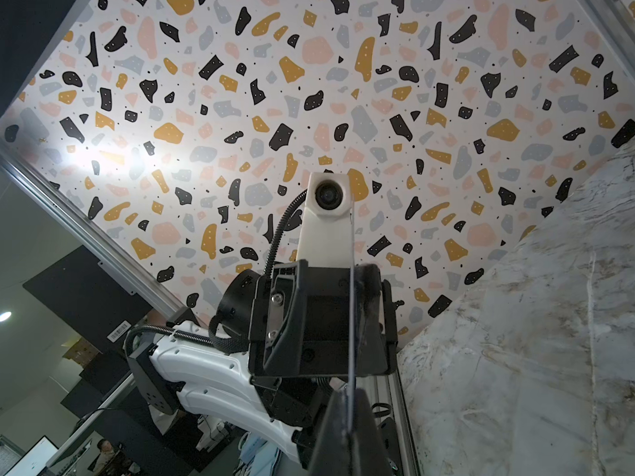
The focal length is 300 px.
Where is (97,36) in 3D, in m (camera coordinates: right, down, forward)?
(-0.445, -0.386, 0.661)

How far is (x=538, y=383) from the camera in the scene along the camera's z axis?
33.3 centimetres

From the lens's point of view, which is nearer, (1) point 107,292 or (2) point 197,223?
(2) point 197,223

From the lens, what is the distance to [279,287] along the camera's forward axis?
20.0cm

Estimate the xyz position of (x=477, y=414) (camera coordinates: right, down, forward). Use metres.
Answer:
(0.209, 0.215, 0.374)

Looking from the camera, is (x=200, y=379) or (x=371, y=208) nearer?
(x=200, y=379)

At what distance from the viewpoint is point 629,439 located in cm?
23.6

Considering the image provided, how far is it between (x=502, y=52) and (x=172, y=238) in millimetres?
790

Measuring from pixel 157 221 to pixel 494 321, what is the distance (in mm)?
711

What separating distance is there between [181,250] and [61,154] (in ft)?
1.029

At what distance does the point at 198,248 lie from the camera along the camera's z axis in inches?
28.54

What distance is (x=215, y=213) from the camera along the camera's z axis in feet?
2.310

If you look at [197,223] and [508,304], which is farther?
[197,223]

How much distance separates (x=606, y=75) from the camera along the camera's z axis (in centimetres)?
52.4

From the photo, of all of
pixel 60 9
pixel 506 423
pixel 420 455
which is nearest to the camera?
pixel 506 423

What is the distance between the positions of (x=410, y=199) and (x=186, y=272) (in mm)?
538

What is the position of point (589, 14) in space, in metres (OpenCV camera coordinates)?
(0.507, -0.391, 0.502)

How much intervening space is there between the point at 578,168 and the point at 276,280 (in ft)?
2.268

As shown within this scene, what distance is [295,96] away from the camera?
2.083 feet

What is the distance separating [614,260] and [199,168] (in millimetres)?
746

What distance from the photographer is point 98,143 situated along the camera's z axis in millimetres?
700

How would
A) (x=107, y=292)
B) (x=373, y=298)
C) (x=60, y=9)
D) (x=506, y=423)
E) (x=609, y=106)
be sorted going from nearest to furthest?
(x=373, y=298)
(x=506, y=423)
(x=609, y=106)
(x=60, y=9)
(x=107, y=292)

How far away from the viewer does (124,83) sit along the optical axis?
2.201ft
